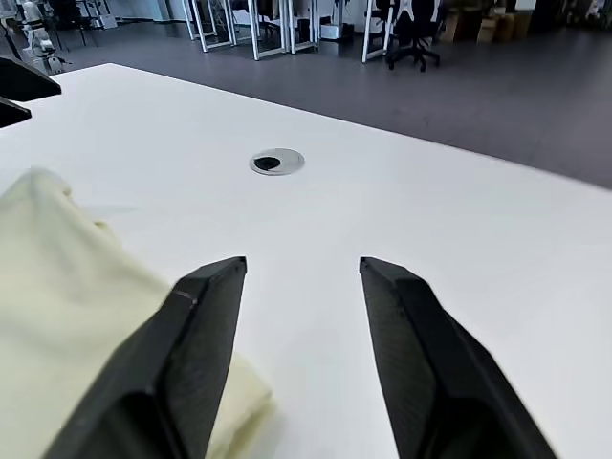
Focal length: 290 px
Input: Give an estimate of the distance between pixel (480, 236) and the shirt at (68, 316). Measure in centimetres. Number only.
Output: 28.8
Input: Looking at this photo, what's the depth of pixel (129, 304) (centimetres)? Number only.
Output: 18.0
Input: Find the distance between pixel (66, 306) and pixel (451, 217). Measure in centimetres. Number only.
Output: 28.6
Input: From the camera, how far is the shirt at (68, 316) (centimetres)? Number only.
Output: 17.3
Input: between pixel (129, 228) and pixel (101, 275) which is further from camera
Output: pixel (129, 228)
Input: Need to know if pixel (66, 306) is further from the camera than pixel (451, 217). Yes or no?
Output: no
Input: From this vantage point, how far off is pixel (207, 199) (centimetres)? Number only.
Output: 27.7
Input: What's the distance to pixel (480, 236) from the camera position (centimetres)? Number only.
Output: 22.9
